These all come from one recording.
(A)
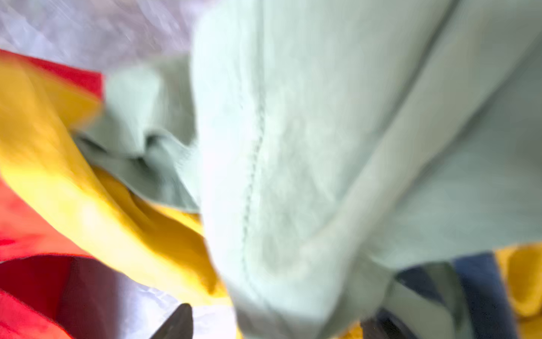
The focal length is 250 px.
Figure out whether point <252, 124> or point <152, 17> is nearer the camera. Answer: point <252, 124>
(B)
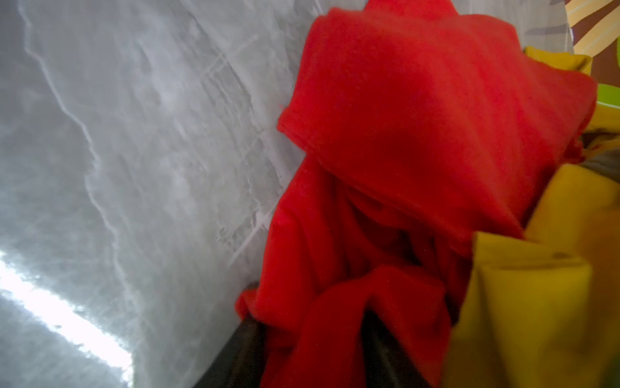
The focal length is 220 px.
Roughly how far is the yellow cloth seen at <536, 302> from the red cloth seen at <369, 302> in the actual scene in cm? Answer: 4.8
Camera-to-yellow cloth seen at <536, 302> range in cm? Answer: 6.4
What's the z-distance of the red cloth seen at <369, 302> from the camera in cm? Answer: 8.0
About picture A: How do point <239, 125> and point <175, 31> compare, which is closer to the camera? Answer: point <239, 125>
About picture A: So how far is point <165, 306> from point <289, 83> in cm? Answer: 20.7
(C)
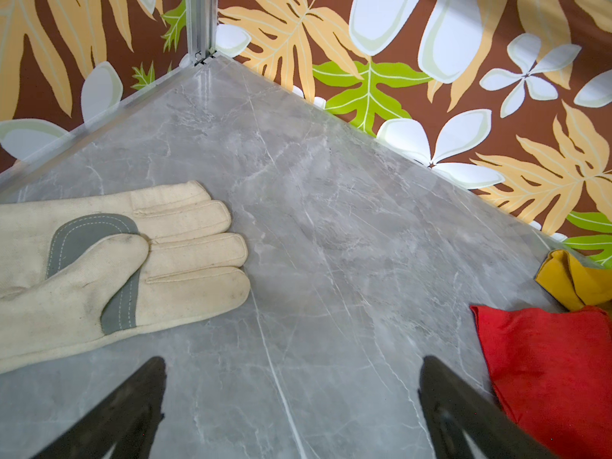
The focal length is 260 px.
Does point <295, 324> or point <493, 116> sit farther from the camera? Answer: point <493, 116>
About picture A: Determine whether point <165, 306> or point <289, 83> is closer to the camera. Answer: point <289, 83>
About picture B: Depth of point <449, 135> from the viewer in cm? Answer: 7.4
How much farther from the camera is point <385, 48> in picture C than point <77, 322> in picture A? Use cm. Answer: 17.9
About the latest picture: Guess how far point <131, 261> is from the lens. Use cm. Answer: 21.4
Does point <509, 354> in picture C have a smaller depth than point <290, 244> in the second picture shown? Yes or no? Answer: No
